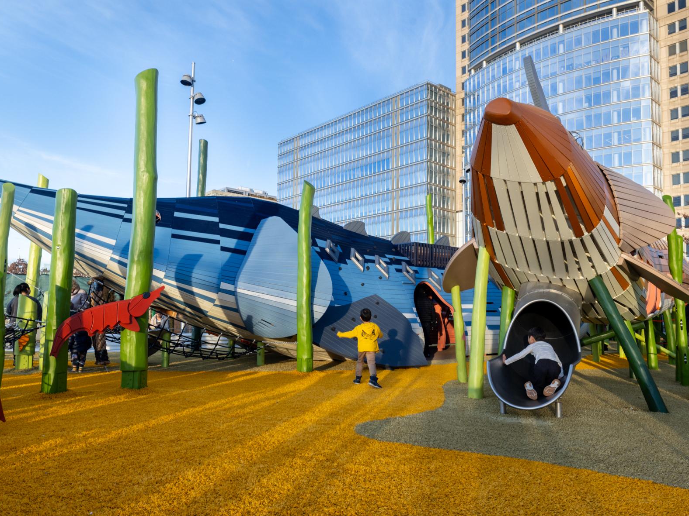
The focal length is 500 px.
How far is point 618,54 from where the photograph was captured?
41.8 m

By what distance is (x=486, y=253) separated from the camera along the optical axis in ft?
21.6

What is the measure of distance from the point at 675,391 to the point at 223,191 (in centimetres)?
7435

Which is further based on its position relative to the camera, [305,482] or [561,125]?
[561,125]

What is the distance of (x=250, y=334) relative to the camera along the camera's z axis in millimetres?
9851

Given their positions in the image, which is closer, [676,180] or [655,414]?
[655,414]

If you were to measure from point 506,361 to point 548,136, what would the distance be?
106 inches

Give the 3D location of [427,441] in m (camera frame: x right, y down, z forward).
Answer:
(0.77, 1.71, 4.63)

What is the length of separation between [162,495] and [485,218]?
14.8 ft

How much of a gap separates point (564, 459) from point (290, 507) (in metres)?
2.36

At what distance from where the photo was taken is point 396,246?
38.7ft

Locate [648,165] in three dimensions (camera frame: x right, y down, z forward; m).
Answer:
(25.04, -7.60, 40.27)

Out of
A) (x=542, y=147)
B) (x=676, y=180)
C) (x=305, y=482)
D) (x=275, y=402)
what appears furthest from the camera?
(x=676, y=180)

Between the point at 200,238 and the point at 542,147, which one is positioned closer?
the point at 542,147

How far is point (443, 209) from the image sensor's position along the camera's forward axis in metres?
55.8

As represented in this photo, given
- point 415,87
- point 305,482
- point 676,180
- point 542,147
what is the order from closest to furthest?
point 305,482, point 542,147, point 676,180, point 415,87

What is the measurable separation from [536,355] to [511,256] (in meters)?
1.27

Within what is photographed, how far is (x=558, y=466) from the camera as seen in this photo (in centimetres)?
389

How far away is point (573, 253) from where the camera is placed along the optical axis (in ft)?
19.4

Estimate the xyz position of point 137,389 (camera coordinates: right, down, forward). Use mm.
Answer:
(-2954, 1884, 7228)

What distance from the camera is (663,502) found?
10.4 feet

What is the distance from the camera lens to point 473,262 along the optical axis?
7.44m

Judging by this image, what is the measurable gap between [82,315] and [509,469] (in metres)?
5.73
